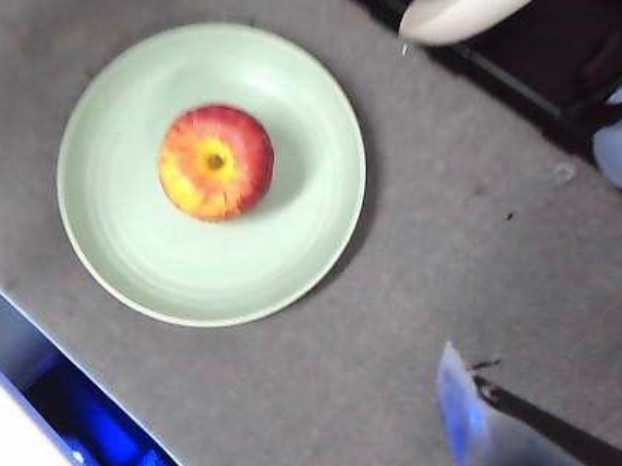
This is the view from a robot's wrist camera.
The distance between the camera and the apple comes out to 39 centimetres.
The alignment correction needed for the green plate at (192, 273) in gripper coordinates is 1 centimetre to the left and 10 centimetres down.
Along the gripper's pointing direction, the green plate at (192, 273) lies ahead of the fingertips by 29 centimetres.
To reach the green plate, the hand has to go left.
